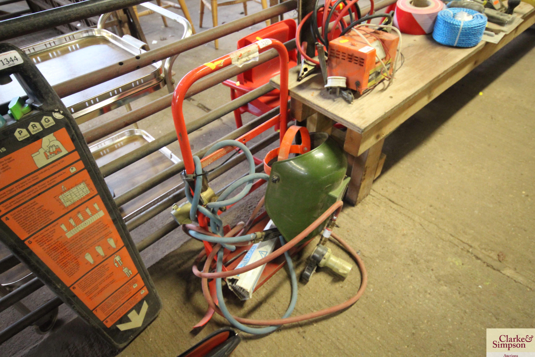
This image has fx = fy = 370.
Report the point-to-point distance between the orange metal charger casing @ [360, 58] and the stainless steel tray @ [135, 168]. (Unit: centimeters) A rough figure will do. approx. 117cm
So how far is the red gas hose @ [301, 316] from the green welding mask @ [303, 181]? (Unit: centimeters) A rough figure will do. approx. 43cm
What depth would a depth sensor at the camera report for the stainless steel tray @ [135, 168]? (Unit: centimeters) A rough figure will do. approx. 178cm
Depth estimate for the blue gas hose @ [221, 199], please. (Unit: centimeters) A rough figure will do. approx. 112cm
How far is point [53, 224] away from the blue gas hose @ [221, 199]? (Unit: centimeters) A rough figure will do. approx. 45cm
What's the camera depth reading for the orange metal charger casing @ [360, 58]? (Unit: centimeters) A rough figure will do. approx. 110cm
